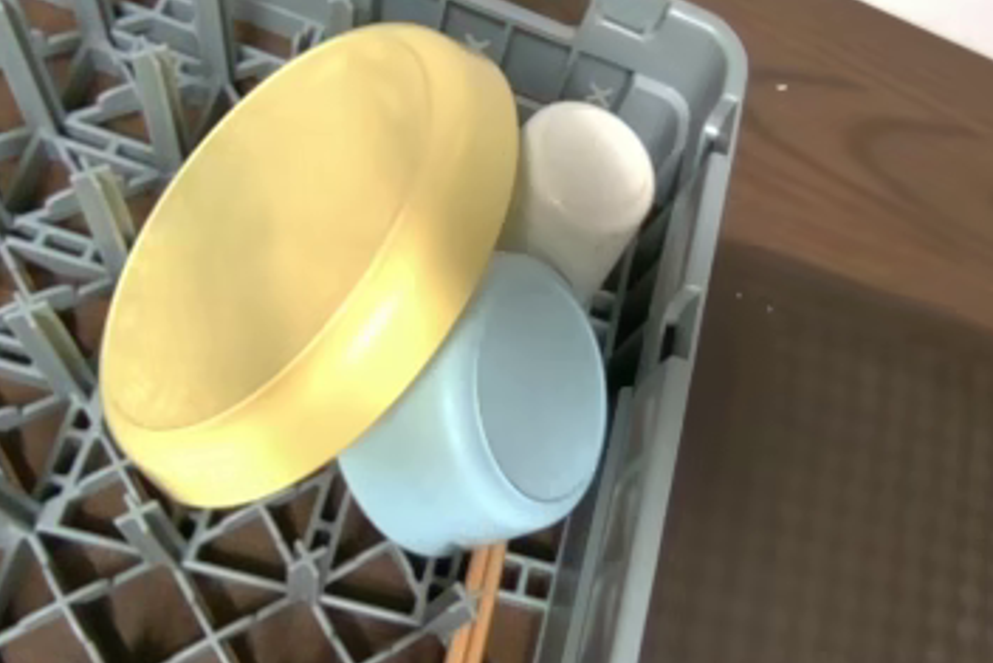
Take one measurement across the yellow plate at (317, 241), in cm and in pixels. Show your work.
Physical size ≈ 16.3 cm
Edges: (147, 469), (468, 51)
Size in the image = √((468 - 147)² + (469 - 51)²) = 527 px
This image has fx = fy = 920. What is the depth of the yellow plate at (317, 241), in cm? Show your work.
Distance = focal length · physical size / size in the image = 920 · 16.3 / 527 = 28.5 cm
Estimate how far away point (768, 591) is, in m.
0.432
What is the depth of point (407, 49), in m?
0.291
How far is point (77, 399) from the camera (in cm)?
35.3
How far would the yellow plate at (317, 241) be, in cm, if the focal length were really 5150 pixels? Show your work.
Distance = focal length · physical size / size in the image = 5150 · 16.3 / 527 = 159.3 cm
